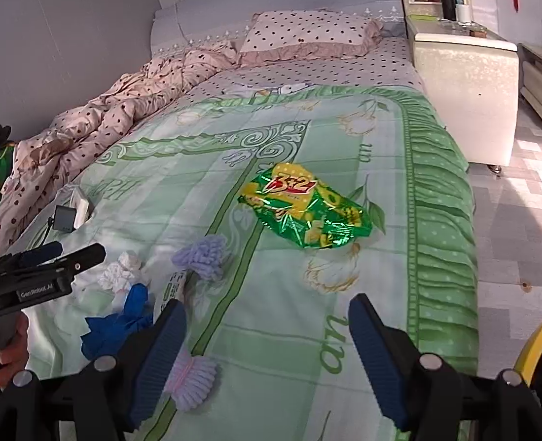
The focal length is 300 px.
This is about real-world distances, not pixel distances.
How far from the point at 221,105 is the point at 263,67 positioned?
716mm

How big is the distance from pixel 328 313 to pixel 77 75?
2252 millimetres

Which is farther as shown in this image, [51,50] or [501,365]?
[51,50]

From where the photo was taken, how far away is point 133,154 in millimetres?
836

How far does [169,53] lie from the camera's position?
2.124 m

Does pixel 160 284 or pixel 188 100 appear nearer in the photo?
pixel 160 284

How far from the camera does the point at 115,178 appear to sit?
2.520 feet

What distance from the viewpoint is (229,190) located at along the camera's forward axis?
1.855 ft

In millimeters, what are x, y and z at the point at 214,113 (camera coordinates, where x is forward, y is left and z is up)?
(912, 179, 339)

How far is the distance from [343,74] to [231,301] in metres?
1.088

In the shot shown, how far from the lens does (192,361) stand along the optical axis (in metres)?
0.273

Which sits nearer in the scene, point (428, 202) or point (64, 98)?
point (428, 202)

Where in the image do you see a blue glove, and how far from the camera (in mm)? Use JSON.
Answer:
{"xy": [118, 324], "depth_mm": 322}

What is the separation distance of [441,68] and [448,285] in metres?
1.036

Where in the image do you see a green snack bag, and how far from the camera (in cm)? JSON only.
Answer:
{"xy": [306, 211], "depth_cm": 39.8}

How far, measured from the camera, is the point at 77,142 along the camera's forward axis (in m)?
1.137

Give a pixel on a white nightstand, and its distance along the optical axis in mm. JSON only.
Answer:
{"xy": [464, 87], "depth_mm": 940}

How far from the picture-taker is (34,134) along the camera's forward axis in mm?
1428

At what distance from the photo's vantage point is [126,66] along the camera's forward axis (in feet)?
6.619

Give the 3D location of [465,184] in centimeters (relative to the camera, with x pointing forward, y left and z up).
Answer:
(43.2, -32.7, 6.1)
